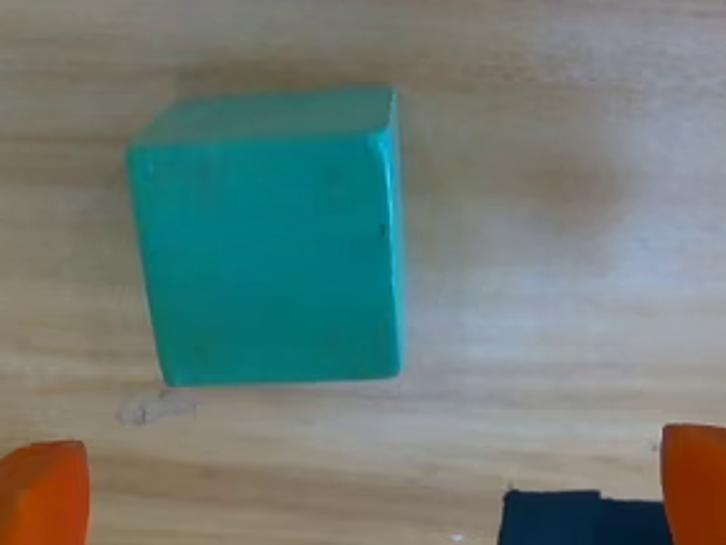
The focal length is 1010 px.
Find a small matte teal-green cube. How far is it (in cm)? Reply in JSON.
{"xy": [268, 192], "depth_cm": 15.0}
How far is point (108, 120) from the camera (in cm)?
18.8
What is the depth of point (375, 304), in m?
0.157
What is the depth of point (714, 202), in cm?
18.5
